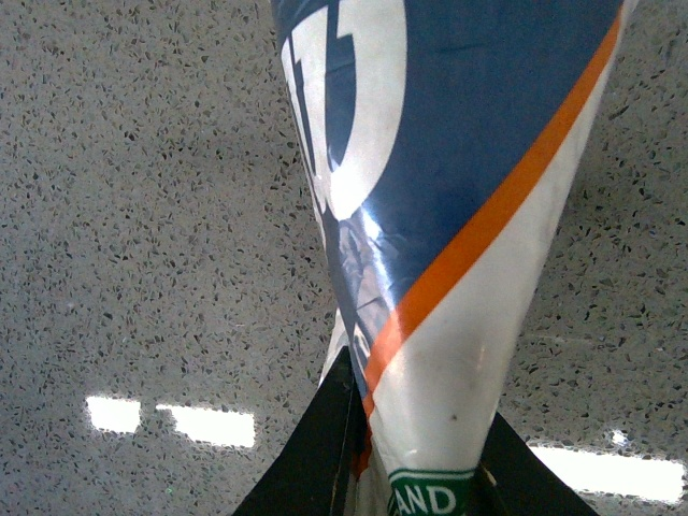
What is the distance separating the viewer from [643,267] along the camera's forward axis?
12.9cm

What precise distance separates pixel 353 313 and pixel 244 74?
11.8 centimetres

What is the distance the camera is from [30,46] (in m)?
0.168

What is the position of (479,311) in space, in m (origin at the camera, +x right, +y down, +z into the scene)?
(0.018, 0.007, 0.058)

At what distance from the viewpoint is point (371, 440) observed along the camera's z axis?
7.1 cm

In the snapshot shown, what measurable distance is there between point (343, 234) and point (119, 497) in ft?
0.616

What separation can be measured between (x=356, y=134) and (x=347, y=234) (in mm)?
14

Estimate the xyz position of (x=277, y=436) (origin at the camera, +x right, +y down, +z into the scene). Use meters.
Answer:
(-0.025, 0.067, 0.163)

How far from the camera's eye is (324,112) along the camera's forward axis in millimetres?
63

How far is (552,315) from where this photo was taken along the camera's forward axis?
0.137m

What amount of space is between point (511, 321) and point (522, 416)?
0.101 m

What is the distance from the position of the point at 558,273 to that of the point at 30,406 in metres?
0.223

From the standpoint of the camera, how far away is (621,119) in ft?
0.413

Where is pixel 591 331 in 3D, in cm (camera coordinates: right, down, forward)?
(7.9, 2.2, 13.5)

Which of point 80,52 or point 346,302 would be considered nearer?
point 346,302

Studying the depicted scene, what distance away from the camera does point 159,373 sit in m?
0.171

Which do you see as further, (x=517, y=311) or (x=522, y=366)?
(x=522, y=366)

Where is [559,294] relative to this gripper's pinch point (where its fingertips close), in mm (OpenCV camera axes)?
(61, -13, 35)

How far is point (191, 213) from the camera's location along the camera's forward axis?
0.160 metres

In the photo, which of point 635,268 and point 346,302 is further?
point 635,268

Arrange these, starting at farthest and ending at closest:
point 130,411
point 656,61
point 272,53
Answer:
point 130,411 → point 272,53 → point 656,61

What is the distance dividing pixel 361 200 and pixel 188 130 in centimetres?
12.0

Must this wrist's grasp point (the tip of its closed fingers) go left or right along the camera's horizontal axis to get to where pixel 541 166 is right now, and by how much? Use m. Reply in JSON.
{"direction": "right", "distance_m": 0.018}

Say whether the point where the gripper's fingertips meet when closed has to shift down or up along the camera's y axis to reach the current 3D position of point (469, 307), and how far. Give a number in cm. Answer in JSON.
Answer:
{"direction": "up", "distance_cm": 1.6}

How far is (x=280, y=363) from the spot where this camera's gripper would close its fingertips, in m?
0.069

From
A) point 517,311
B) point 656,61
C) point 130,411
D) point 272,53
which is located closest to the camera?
point 517,311

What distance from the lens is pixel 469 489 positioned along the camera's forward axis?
2.43 inches
